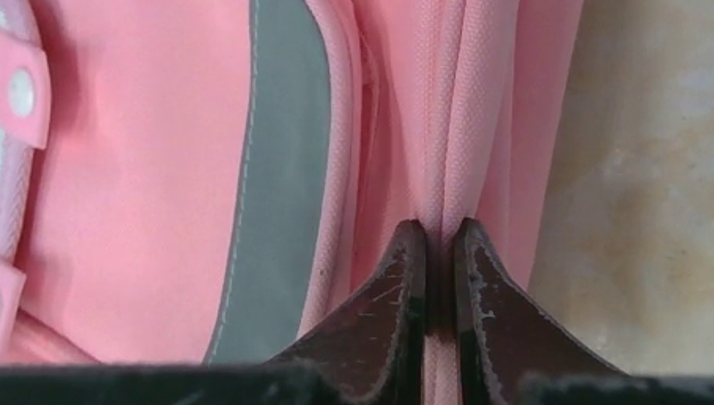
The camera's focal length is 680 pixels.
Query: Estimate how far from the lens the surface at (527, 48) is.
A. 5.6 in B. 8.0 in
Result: A
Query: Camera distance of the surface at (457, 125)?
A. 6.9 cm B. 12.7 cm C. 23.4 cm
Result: B
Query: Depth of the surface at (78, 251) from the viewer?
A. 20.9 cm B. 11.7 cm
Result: A
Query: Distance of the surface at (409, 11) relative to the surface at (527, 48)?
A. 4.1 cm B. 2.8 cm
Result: B
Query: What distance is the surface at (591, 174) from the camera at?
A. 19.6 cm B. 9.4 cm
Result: A
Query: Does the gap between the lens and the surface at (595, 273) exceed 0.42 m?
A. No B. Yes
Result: A
